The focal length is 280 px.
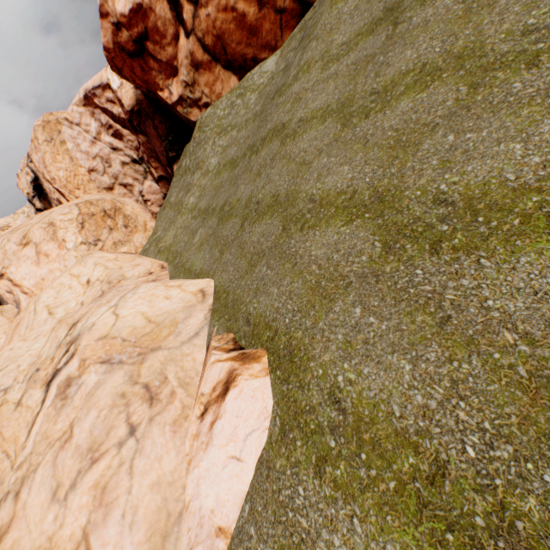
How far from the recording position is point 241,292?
7.09 meters

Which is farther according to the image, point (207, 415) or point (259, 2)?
point (259, 2)

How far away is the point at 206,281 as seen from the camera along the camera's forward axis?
367 inches

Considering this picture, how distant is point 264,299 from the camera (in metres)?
5.97

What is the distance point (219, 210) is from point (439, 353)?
37.4 ft

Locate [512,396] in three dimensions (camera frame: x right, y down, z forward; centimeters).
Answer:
(211, 108, 245)

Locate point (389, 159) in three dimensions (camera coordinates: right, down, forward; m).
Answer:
(2.13, -2.15, 5.11)

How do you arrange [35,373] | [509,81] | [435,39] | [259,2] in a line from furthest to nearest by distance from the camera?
[259,2]
[35,373]
[435,39]
[509,81]

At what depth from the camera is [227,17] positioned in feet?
59.8

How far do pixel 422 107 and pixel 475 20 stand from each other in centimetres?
195

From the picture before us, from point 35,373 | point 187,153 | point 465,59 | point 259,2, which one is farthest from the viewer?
point 187,153

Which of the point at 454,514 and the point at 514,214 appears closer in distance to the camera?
the point at 454,514

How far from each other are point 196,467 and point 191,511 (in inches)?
21.5

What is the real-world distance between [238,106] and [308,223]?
17503mm

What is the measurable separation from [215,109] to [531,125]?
2262 centimetres

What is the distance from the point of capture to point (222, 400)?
4797mm

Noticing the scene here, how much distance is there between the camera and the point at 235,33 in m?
18.8

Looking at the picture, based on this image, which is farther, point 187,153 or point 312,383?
point 187,153

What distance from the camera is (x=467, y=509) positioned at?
92.3 inches

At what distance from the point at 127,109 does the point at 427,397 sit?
39.0 metres

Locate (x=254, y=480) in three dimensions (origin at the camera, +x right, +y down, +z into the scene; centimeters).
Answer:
(-28, 288, 384)

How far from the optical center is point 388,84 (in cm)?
637

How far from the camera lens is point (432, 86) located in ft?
17.2
